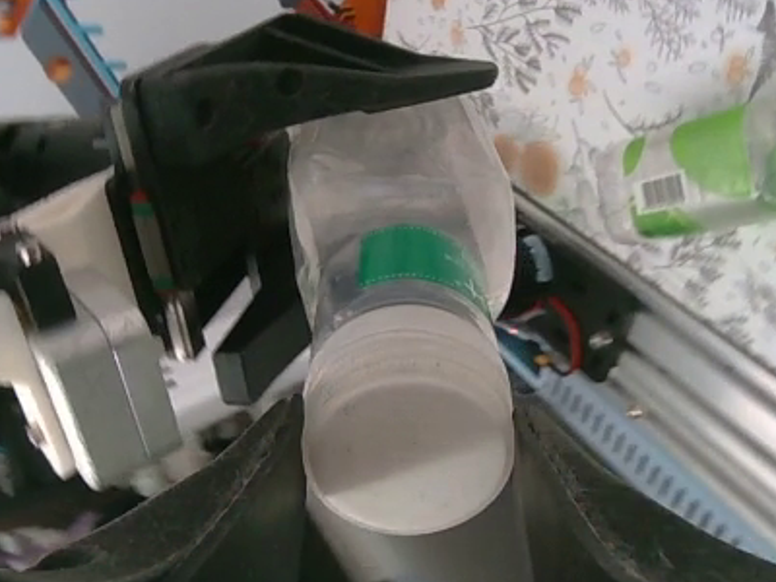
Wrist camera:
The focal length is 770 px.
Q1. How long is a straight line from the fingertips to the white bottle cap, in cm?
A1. The fingertips are 1.2 cm from the white bottle cap.

